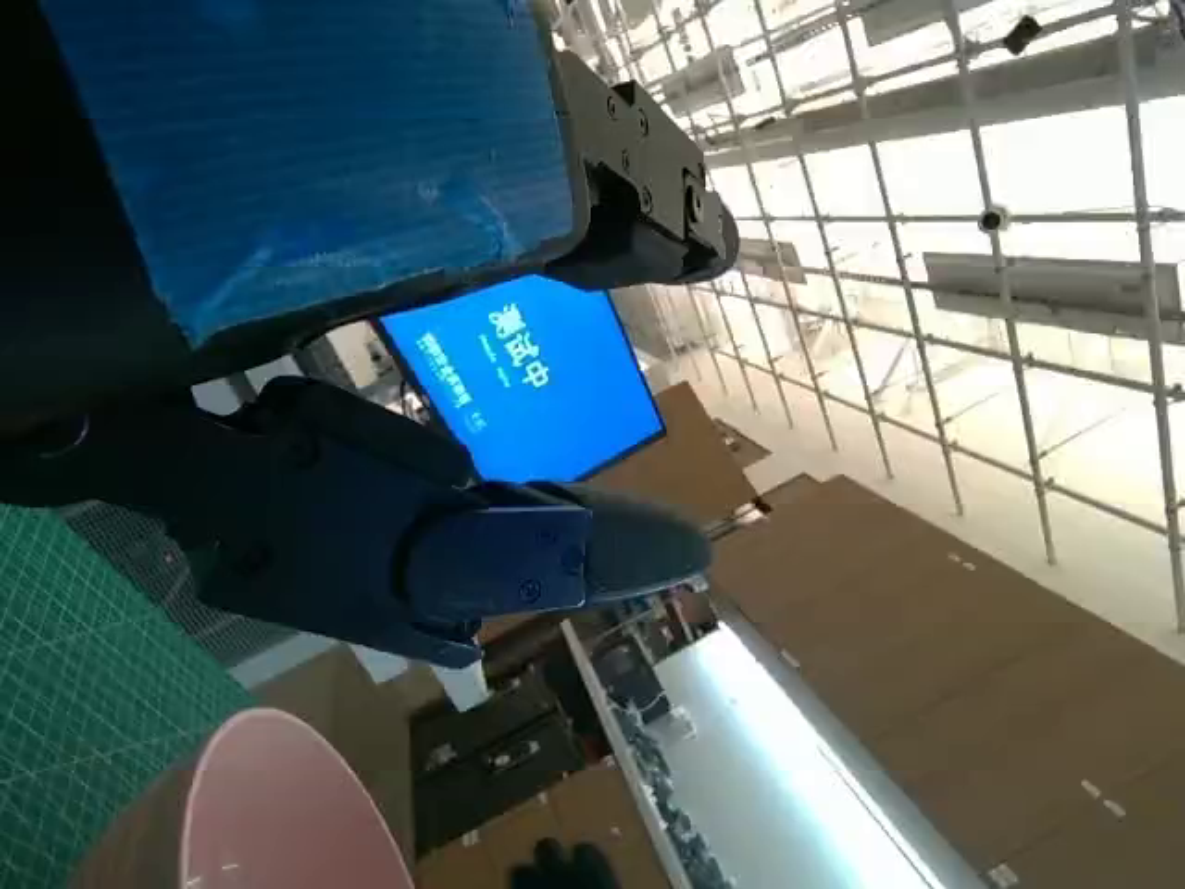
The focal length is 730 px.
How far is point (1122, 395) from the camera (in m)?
2.614
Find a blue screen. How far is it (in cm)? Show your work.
Location: (526, 380)
Opposite edges: (441, 416), (626, 335)
Span in pixels = √((626 - 441)² + (416 - 335)²) = 202 px
Actual span ≈ 35.5 cm
Depth = focal length × actual span / span in pixels = 730 × 35.5 / 202 = 128.3 cm
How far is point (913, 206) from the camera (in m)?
3.170
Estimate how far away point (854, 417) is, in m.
4.418
